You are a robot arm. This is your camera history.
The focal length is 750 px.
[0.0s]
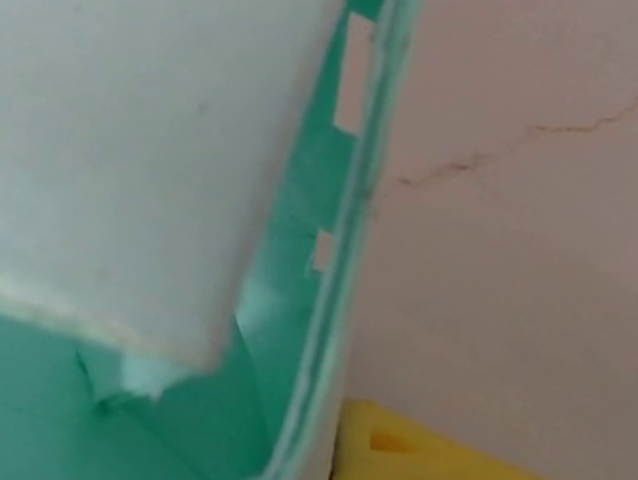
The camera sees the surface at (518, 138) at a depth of 15 cm.
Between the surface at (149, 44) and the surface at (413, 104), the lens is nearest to the surface at (149, 44).
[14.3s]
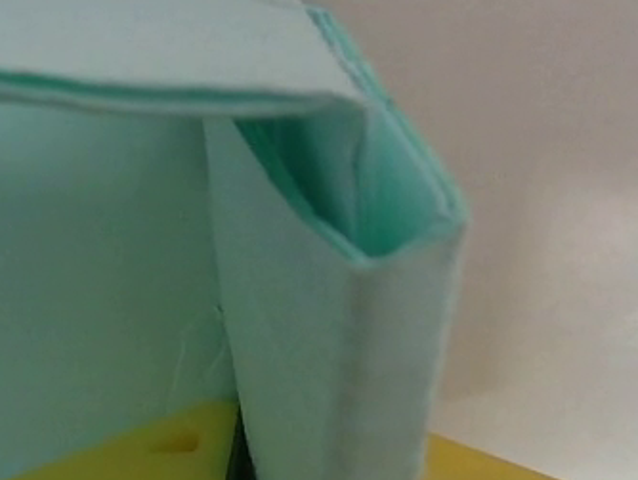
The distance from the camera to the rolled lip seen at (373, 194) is 6 cm.
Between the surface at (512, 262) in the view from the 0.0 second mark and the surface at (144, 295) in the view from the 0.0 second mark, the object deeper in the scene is the surface at (512, 262) in the view from the 0.0 second mark.
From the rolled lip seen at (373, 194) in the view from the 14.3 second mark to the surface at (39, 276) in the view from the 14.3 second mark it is 4 cm.
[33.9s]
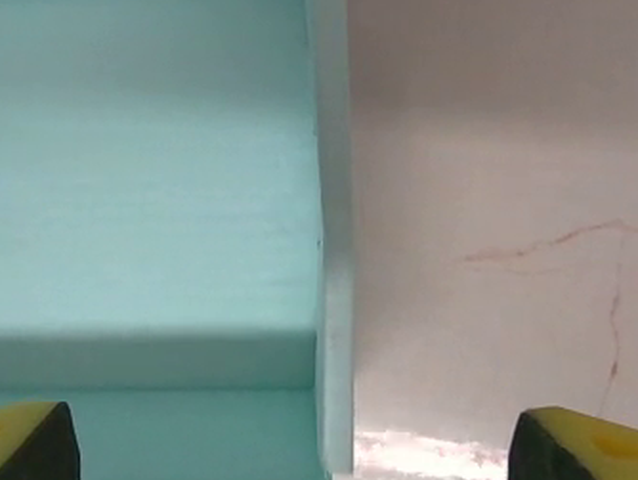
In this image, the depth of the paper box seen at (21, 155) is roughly 18 cm.
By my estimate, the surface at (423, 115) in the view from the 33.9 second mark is 17 cm from the camera.
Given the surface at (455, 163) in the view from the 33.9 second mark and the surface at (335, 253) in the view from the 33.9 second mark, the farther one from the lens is the surface at (455, 163) in the view from the 33.9 second mark.
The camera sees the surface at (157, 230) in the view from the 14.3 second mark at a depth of 8 cm.
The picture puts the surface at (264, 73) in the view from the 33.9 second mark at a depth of 17 cm.
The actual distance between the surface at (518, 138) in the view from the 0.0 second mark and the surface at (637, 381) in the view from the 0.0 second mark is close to 5 cm.
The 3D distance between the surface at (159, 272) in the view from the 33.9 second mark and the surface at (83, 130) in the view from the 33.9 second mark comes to 4 cm.
